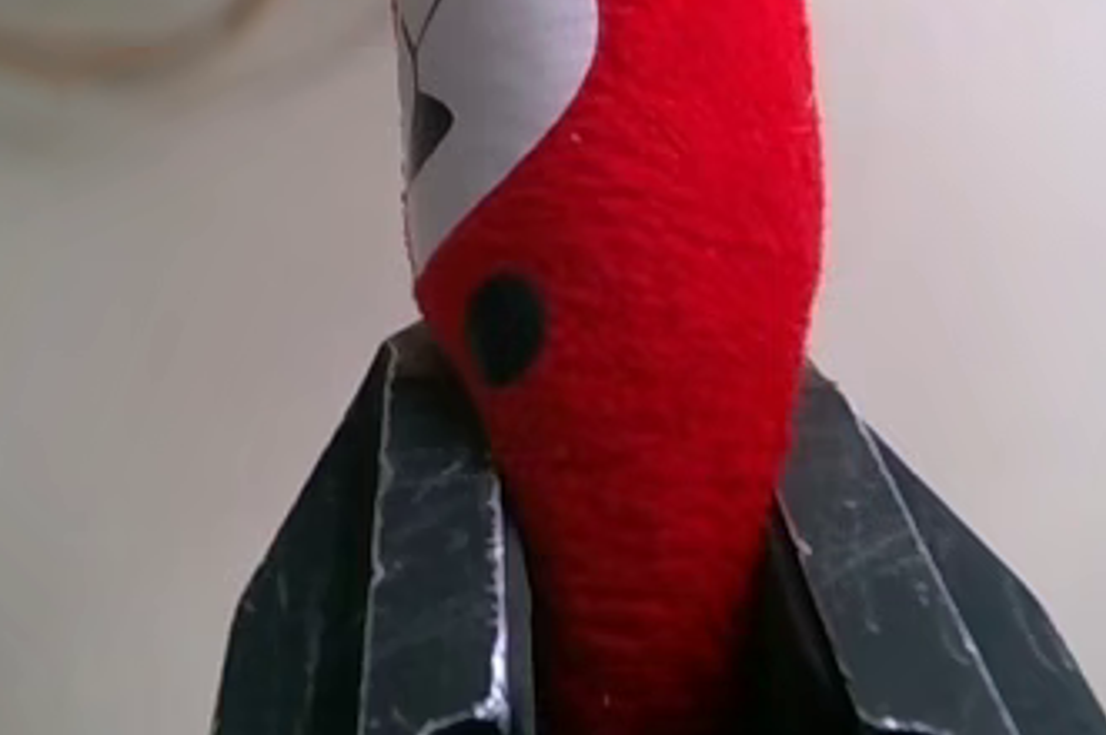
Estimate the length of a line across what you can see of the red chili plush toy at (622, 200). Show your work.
Physical size ≈ 2.2 cm
Edge pixels: (408, 244), (820, 160)
Size in pixels = √((820 − 408)² + (244 − 160)²) = 420 px
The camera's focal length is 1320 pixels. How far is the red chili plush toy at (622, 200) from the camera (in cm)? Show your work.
Distance = focal length × physical size ÷ size in pixels = 1320 × 2.2 ÷ 420 = 6.9 cm
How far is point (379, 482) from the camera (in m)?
0.065
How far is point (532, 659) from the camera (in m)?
0.062
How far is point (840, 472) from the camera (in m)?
0.066
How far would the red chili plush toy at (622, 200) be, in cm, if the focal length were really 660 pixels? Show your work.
Distance = focal length × physical size ÷ size in pixels = 660 × 2.2 ÷ 420 = 3.5 cm
